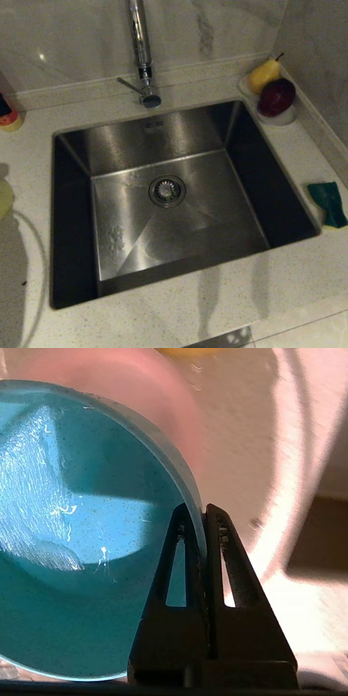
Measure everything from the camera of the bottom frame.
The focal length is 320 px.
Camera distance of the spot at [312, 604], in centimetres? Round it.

33 cm

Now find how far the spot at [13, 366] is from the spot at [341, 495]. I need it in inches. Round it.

21 in

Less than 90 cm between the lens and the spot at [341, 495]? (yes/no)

yes

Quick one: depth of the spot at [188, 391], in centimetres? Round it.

22 cm

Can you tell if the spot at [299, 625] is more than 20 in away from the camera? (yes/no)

no

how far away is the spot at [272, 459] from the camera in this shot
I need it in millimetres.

255 mm

